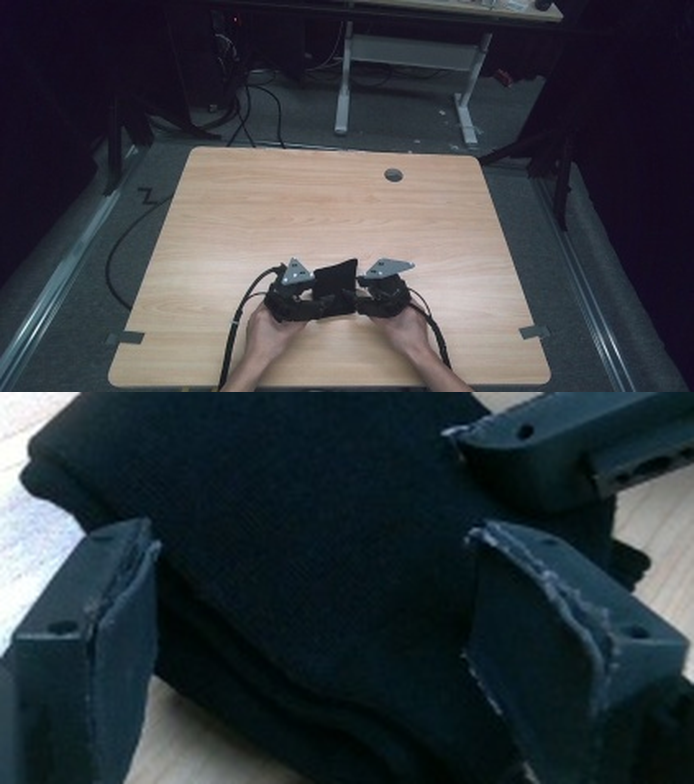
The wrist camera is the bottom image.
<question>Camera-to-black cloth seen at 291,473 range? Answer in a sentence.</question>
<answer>By my estimate, the black cloth seen at 291,473 is 9.6 cm from the camera.</answer>
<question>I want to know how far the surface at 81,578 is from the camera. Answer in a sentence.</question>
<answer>The camera depth at the surface at 81,578 is 7.3 cm.</answer>
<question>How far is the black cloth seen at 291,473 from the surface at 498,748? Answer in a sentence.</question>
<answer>Measured point to point, the black cloth seen at 291,473 and the surface at 498,748 are 4.6 cm apart.</answer>
